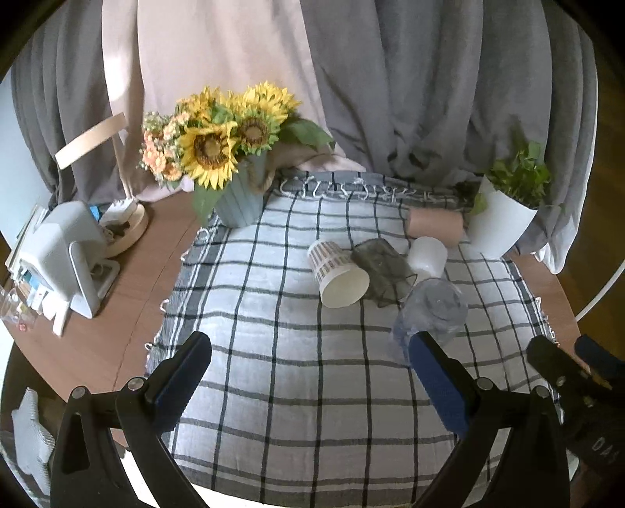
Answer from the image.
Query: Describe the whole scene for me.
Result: Two dark grippers reach over a wooden table partly covered by a checked cloth with a fringe. Several cups lie together on the cloth, with a vase of sunflowers and a leafy plant in a white pot behind them. Grey and pale pink curtains hang at the back, and a lamp and other white items stand on the left.
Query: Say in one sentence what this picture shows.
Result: A pair of robot grippers hovers over a table where assorted cups lie on a checked cloth, near some flowers and a potted plant.
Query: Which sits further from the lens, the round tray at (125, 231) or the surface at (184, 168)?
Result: the round tray at (125, 231)
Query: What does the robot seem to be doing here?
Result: It seems to be getting ready to pick up or sort the cups on the cloth.
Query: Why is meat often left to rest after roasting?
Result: So it keeps more of its juices
